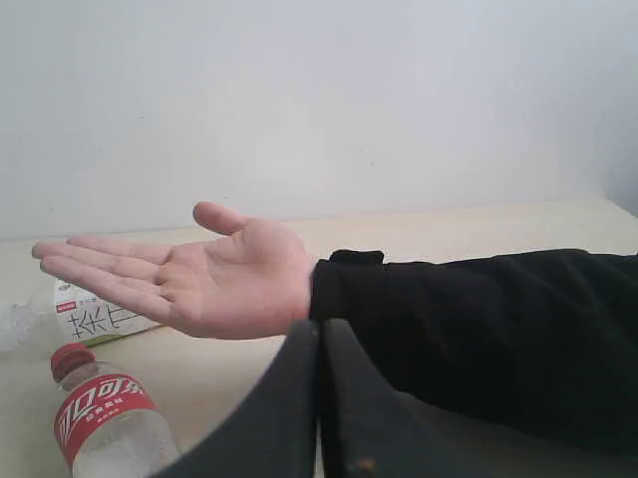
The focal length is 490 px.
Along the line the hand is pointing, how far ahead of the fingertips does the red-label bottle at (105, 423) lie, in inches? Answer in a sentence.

The remaining forward travel before the fingers are even with the red-label bottle at (105, 423) is 5.8 in.

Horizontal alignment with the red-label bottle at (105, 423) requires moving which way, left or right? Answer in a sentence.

Relative to the gripper, the red-label bottle at (105, 423) is on the left.

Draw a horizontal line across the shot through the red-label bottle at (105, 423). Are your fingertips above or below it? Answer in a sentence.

In the shot, the fingertips are above the red-label bottle at (105, 423).

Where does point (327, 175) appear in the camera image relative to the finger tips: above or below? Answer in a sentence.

In the camera image, point (327, 175) is above the finger tips.

